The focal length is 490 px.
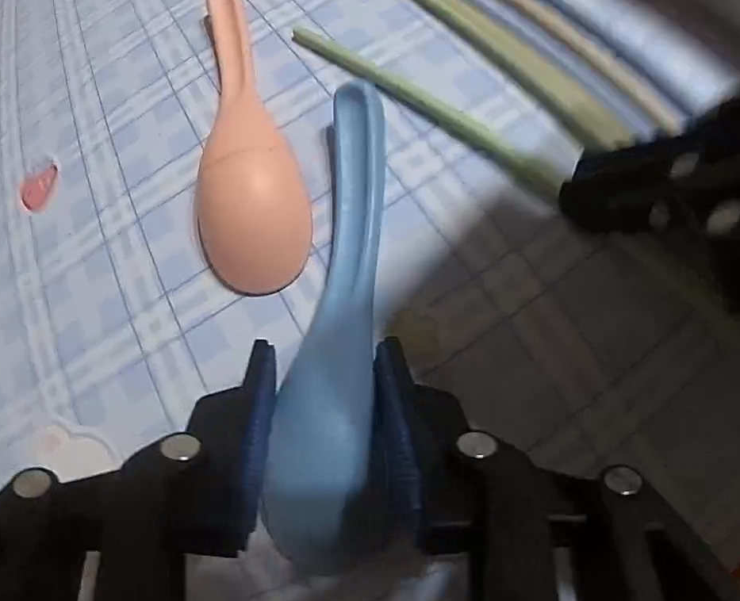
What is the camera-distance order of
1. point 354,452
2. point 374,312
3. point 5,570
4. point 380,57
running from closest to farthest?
point 5,570
point 354,452
point 374,312
point 380,57

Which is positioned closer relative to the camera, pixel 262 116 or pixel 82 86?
pixel 262 116

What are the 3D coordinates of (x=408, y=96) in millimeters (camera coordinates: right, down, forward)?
(15, -71, 161)

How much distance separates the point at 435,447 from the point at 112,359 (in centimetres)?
11.9

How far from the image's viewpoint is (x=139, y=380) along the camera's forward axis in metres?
0.148

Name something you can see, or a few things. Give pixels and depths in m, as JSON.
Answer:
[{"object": "pink spoon", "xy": [254, 212], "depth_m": 0.142}, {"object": "blue spoon", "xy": [358, 204], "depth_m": 0.149}, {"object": "single green chopstick", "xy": [436, 112], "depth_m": 0.157}]

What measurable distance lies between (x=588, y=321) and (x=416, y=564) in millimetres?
83

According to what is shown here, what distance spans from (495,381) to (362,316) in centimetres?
4.2

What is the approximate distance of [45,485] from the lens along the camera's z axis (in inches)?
2.52

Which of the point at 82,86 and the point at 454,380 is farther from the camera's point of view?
the point at 82,86

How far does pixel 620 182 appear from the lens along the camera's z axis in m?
0.111

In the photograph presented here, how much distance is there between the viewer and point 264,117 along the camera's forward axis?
155 mm

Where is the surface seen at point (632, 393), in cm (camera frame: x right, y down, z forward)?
(7.5, 2.9, 12.4)

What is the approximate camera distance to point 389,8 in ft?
0.585

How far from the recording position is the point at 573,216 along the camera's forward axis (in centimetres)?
13.5

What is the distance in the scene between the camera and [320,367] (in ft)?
0.424

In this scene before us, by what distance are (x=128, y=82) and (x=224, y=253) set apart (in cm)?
11.8

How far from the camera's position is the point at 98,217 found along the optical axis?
170mm
